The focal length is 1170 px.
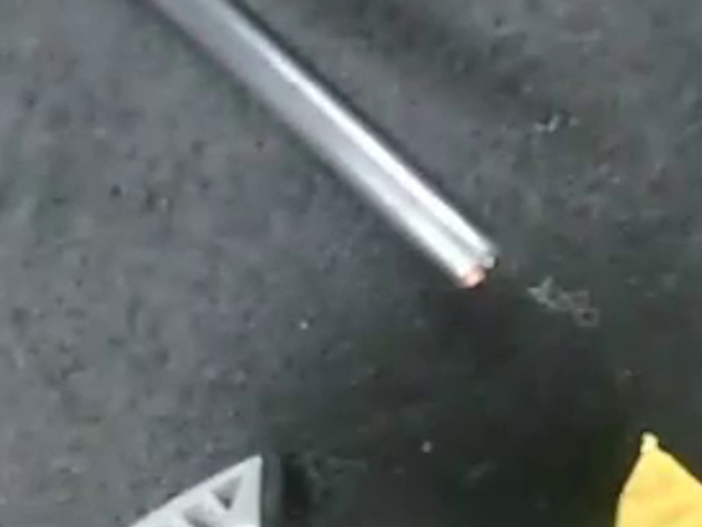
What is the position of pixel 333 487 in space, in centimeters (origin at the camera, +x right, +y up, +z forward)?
(-0.2, -2.3, 12.1)

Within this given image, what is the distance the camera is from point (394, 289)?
115 mm

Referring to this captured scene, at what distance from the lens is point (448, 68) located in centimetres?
10.8

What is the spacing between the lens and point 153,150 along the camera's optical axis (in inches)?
4.31

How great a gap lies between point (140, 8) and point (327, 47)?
17mm

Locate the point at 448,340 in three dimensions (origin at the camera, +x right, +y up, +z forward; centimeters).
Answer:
(1.0, -0.8, 11.6)

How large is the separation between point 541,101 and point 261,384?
3.9 centimetres

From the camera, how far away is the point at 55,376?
0.12 m

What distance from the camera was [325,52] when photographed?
0.11 meters

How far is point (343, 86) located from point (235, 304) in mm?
24

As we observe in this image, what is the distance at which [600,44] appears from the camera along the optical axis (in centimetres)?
10.8

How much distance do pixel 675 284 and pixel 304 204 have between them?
1.47 inches

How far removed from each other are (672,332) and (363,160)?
0.04 metres

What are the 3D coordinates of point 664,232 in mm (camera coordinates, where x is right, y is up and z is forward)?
(30, 3, 114)

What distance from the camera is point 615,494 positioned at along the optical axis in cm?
12.3

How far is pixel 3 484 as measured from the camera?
12.0 centimetres

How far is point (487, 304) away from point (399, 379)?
1.2 centimetres

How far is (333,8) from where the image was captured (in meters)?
0.11
